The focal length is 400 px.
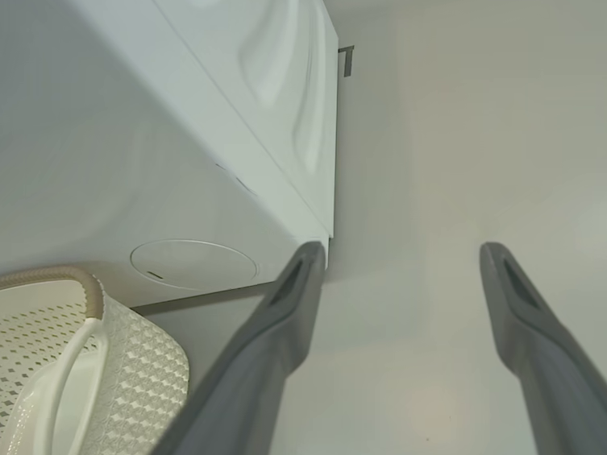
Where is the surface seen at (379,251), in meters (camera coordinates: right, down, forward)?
(0.081, 0.026, 0.418)

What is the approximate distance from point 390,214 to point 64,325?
1.171 feet

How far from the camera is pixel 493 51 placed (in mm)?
516

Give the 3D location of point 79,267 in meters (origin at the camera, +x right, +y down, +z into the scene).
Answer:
(-0.199, 0.038, 0.402)

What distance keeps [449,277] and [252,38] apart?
0.29 m

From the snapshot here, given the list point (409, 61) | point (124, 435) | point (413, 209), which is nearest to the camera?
point (124, 435)

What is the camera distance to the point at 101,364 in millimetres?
329

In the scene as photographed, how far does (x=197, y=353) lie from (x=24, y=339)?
186 millimetres

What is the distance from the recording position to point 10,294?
42.3cm

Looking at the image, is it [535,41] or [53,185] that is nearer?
[53,185]

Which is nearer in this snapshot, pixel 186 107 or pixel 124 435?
pixel 186 107

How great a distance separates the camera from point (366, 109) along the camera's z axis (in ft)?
1.85

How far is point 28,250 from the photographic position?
1.270 feet

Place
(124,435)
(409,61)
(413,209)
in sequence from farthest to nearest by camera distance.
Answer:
(409,61) → (413,209) → (124,435)

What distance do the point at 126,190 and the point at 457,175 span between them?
319mm

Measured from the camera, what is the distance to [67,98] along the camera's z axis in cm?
25.2

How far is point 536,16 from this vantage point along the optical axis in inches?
20.42

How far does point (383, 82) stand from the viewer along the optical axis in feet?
1.91

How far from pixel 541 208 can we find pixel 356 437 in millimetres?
278

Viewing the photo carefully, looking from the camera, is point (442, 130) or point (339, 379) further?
point (442, 130)

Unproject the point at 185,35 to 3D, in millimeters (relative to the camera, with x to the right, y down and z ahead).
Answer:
(-76, -127, 288)

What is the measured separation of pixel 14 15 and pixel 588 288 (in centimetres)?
41.4

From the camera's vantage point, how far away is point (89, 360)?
336mm
